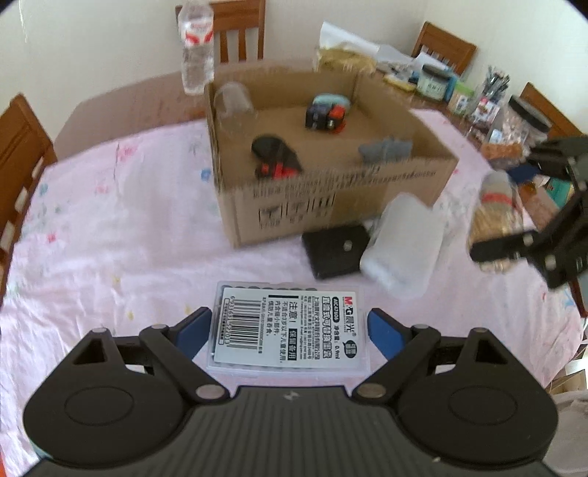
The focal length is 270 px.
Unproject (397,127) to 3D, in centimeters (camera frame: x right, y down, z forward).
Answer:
(15.0, -16.6, 33.7)

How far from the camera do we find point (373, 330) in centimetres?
13.1

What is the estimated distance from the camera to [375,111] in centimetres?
37.4

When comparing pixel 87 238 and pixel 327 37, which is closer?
pixel 87 238

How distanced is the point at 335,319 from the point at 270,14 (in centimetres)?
135.7

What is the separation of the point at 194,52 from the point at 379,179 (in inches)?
15.92

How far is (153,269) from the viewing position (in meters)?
0.235

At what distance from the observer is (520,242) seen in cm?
12.1

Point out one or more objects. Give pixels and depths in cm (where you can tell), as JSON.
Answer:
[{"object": "black oval lid", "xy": [274, 150], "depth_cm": 29.6}, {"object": "flat clear refill pack", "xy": [289, 327]}, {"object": "black flat case", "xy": [334, 253], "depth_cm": 25.3}, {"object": "clear cup", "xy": [233, 101]}, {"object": "toy car", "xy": [325, 114], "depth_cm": 33.7}, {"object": "open cardboard box", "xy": [331, 198], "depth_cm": 23.7}]

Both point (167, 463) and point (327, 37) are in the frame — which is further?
point (327, 37)

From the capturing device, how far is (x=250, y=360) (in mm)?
128

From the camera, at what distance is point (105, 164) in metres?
0.317

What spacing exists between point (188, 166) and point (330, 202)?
7.54 inches

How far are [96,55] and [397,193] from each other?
135.7 cm

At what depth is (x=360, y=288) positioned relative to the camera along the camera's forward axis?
0.798ft

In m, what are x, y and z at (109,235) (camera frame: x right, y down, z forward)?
(-0.197, -0.012, 0.252)

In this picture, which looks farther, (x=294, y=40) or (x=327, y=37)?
(x=294, y=40)

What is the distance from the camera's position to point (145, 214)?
0.270 meters
